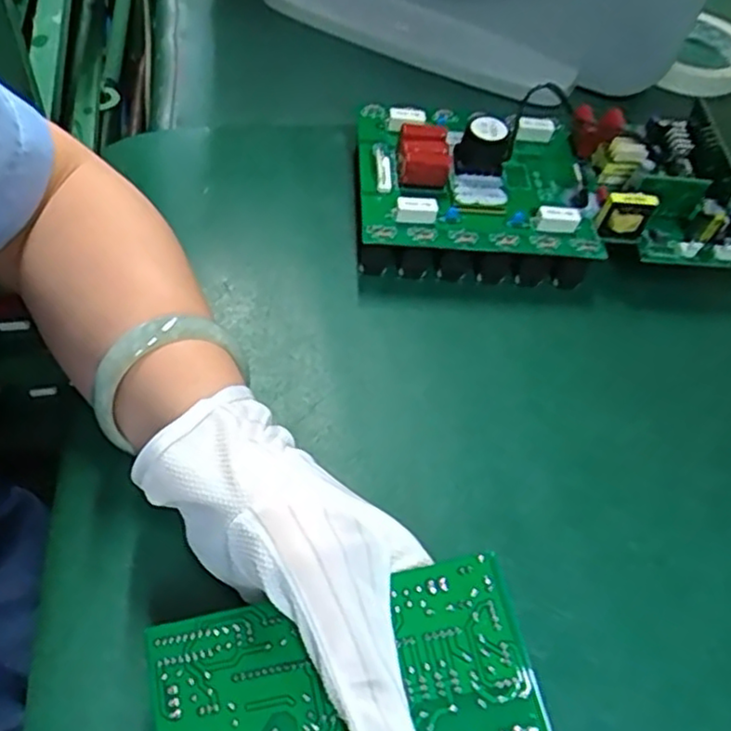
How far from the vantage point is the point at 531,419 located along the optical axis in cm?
36.1

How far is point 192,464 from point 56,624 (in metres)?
0.105

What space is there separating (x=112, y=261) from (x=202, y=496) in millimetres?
131

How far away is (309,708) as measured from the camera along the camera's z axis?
8.44 inches

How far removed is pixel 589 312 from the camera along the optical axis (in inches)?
16.49

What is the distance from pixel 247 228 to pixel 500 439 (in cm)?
20.2

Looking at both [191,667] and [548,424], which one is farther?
[548,424]

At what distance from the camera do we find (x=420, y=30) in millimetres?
555

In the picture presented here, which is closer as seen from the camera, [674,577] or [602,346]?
[674,577]

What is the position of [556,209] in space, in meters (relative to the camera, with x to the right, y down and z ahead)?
(0.105, -0.085, 0.404)

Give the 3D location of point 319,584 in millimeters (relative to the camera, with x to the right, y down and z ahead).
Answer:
(-15, 69, 209)

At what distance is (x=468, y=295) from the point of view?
411mm

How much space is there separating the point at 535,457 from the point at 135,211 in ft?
0.764

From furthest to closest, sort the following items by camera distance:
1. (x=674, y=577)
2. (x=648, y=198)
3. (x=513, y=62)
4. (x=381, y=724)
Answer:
1. (x=513, y=62)
2. (x=648, y=198)
3. (x=674, y=577)
4. (x=381, y=724)

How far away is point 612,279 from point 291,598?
0.298 metres

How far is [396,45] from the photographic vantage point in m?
0.559

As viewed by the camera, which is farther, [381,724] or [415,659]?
[415,659]

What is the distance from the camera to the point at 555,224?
0.404 meters

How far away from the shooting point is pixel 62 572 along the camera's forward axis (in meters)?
0.279

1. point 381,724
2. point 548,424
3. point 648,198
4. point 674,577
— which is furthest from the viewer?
point 648,198

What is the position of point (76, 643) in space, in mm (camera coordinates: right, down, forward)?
(-119, 114, 260)

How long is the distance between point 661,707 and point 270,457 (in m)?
0.198

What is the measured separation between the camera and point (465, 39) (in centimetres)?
55.0
